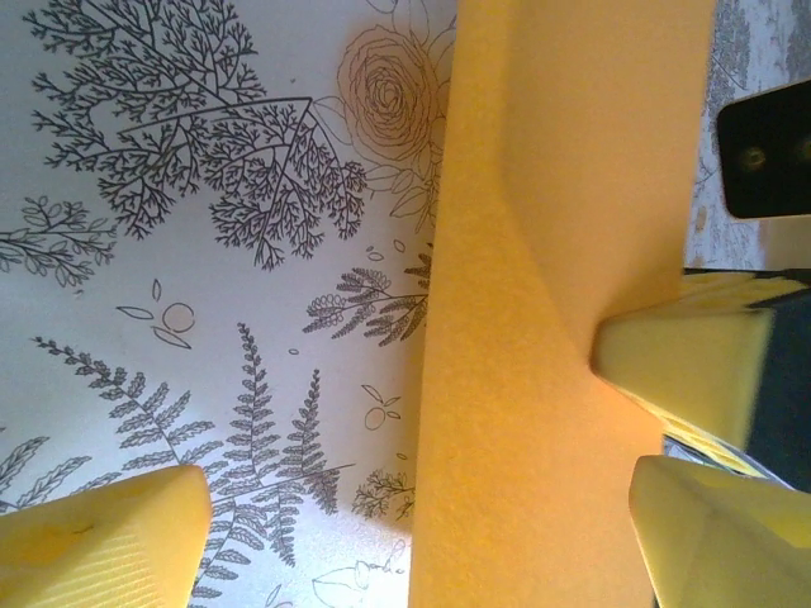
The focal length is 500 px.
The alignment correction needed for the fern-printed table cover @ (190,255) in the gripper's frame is 5.5 centimetres to the left and 3.1 centimetres up.
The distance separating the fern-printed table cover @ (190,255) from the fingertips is 7.6 centimetres.
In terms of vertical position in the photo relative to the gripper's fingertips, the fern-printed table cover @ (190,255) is further up.
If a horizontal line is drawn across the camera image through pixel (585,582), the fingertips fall above it.
